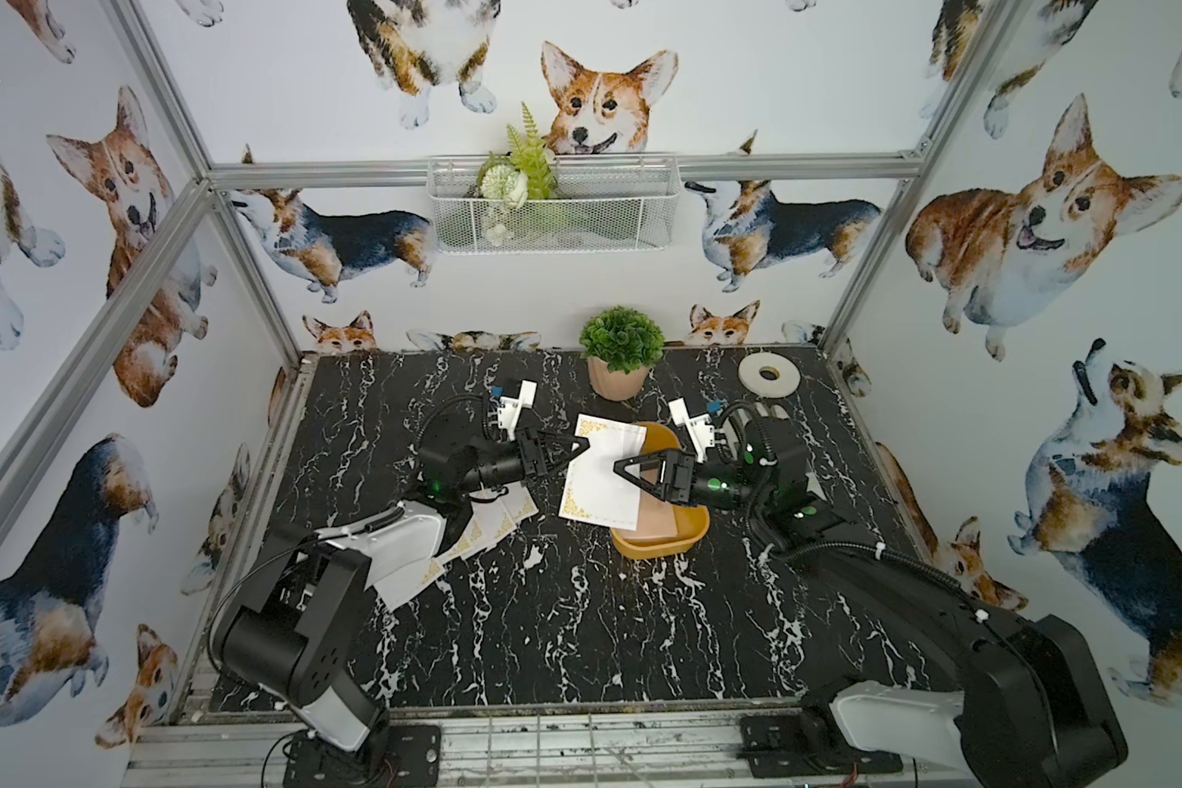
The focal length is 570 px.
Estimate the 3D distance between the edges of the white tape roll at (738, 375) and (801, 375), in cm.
12.9
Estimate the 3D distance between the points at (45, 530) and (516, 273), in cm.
81.6
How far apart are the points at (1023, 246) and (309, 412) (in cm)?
121.5
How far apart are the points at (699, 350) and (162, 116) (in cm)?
105.5
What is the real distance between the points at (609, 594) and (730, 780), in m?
0.28
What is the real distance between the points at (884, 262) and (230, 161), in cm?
118.3
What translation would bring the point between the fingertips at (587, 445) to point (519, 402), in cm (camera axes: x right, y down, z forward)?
-9.4, -6.0, -0.9
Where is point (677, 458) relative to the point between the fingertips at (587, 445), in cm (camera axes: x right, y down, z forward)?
10.8, 1.0, -7.6
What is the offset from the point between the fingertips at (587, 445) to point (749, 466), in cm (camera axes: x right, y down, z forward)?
17.8, 1.3, -13.0
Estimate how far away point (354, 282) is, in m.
1.13
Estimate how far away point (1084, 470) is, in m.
0.71
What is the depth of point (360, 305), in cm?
116.9
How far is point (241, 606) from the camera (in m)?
0.47
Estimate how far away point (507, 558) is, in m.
0.94
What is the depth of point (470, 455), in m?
0.70
